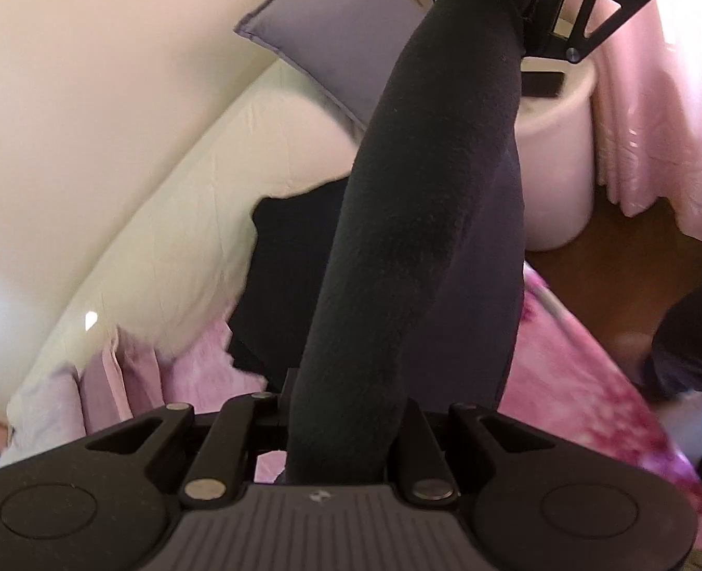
1. Tell me the distance between the camera and the black fleece garment at (x=410, y=223).
Around 8.5 cm.
2. Measure how far the pink flowered bedspread at (x=582, y=368) and the lilac pillow at (x=332, y=36) are from each other.
Around 70.1 cm.
3. The lilac pillow at (x=332, y=36): how much farther than the pink flowered bedspread at (x=582, y=368)?
Around 22.4 cm.
4. What's the range from the camera to the point at (x=102, y=463)?
Around 5.9 cm.
5. Please report the distance between the lens and the point at (x=554, y=539).
Around 4.5 cm.
6. What's the distance from my viewpoint to the point at (x=297, y=156)?
Around 75.5 cm.
7. Between the point at (x=102, y=463) and the black fleece garment at (x=410, y=223), how far is it?
Around 8.3 cm.
